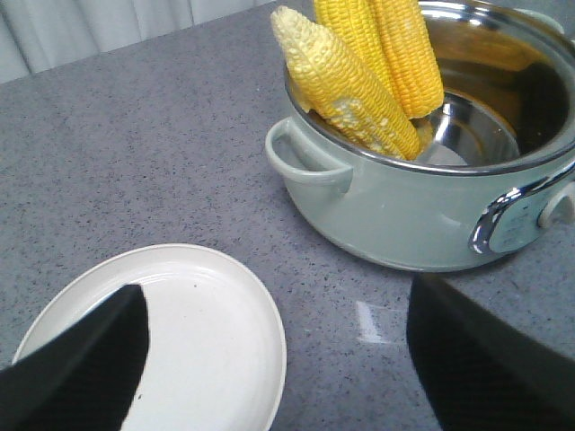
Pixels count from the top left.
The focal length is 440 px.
Question: Side of the pot at [455, 213] with respect to the end effector: left or right? Format: JSON
Answer: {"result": "right"}

Question: In the wrist view, how should the gripper be shifted to sit in line with the white plate at [214, 373] (cm)? Format: JSON Count right and up as positive.
Answer: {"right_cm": -4.5, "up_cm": -17.4}

Question: Should the end effector go left or right so it's aligned with the corn at [338, 84]? Format: JSON
Answer: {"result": "right"}

Question: How deep is the corn at [338, 84] relative to the fingertips, in the gripper's pointing direction (cm)? Format: JSON
Answer: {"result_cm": 20.8}

Question: The corn at [338, 84] relative to the end effector axis, up/down, as seen from the wrist camera (cm)? Format: JSON Count up as positive.
Answer: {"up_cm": 3.0}

